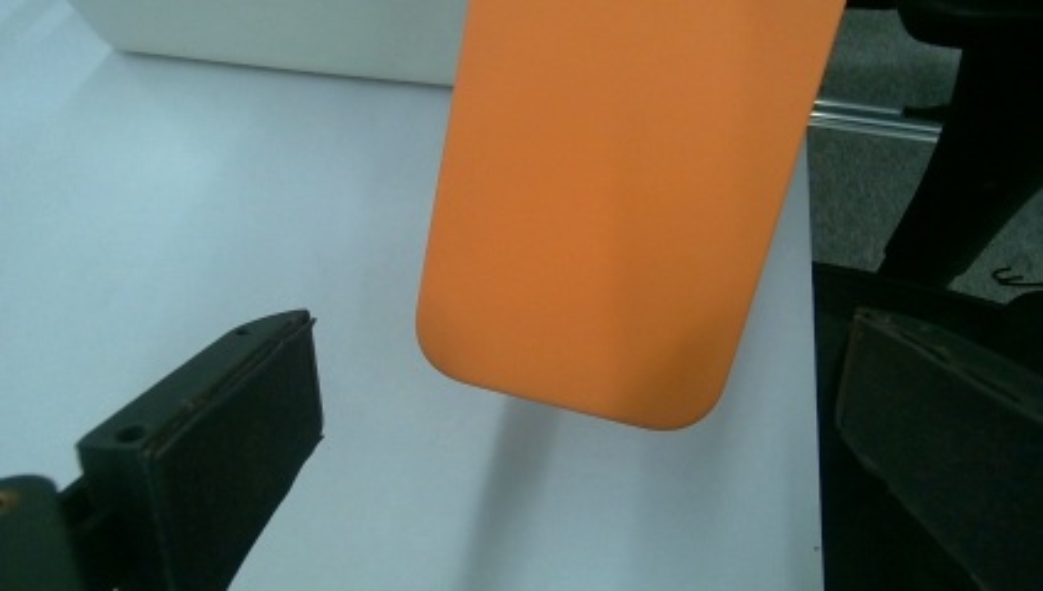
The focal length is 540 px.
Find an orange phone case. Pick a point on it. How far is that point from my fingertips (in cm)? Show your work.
Where the fingertips would meet: pixel (567, 331), depth ≈ 11.4 cm
Orange phone case: pixel (630, 104), depth ≈ 11.1 cm
Ahead = object depth − fingertip depth = 11.1 − 11.4 = -0.3 cm
Right of the fingertips ≈ 1.3 cm
Down from the fingertips ≈ -4.7 cm
Distance = √(ahead² + right² + down²) = √((-0.3)² + 1.3² + (-4.7)²) = 4.9 cm
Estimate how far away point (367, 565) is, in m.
0.168
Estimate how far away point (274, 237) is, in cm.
23.5
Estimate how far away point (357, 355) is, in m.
0.205
